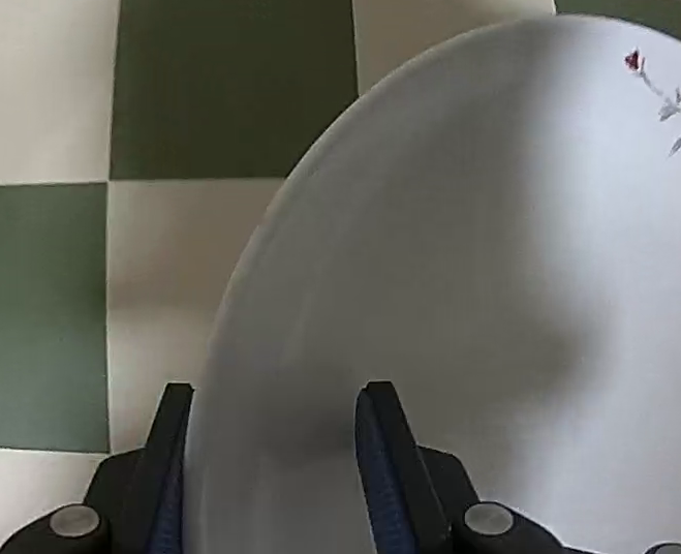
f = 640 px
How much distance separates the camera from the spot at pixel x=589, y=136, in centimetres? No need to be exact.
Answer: The spot at pixel x=589, y=136 sits about 15 cm away.
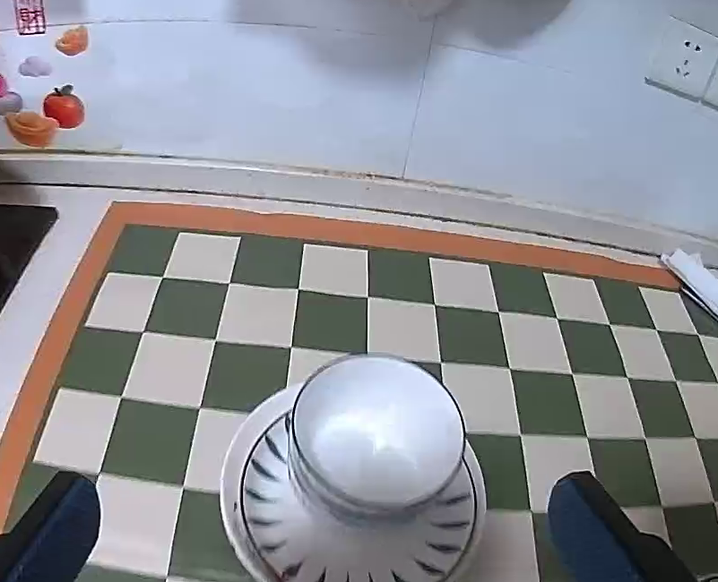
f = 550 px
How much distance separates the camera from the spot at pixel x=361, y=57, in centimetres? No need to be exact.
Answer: The spot at pixel x=361, y=57 sits about 56 cm away.
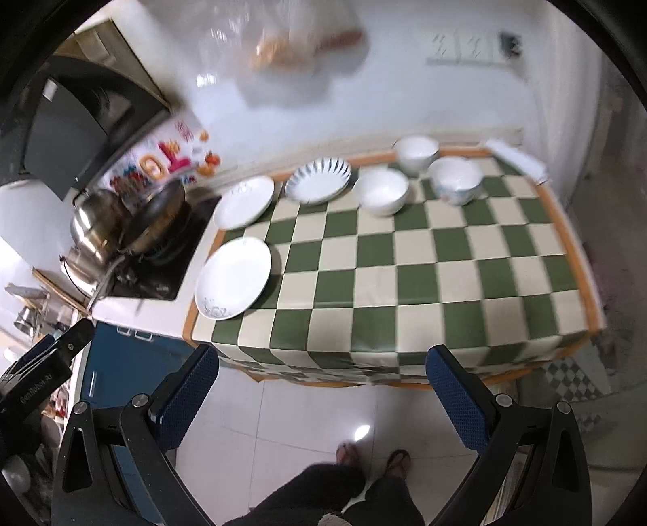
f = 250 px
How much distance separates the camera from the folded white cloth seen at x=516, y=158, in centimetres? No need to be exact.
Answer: The folded white cloth seen at x=516, y=158 sits about 44 cm away.
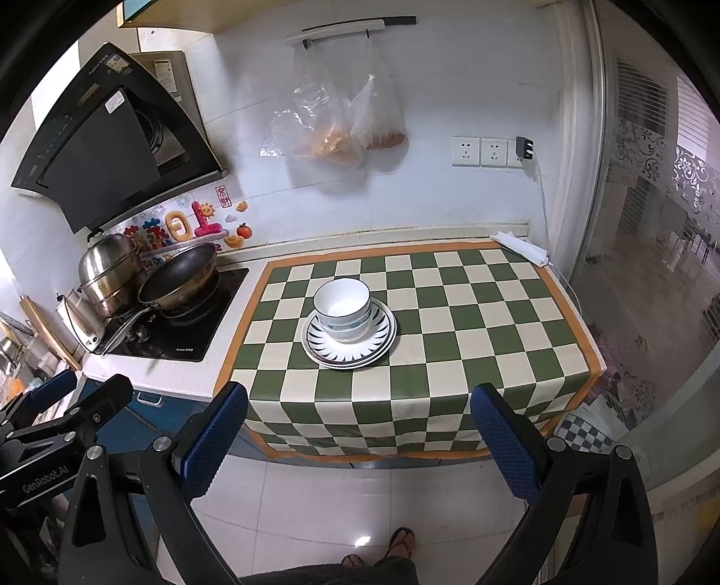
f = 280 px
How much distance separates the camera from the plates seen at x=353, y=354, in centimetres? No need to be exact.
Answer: The plates seen at x=353, y=354 sits about 55 cm away.
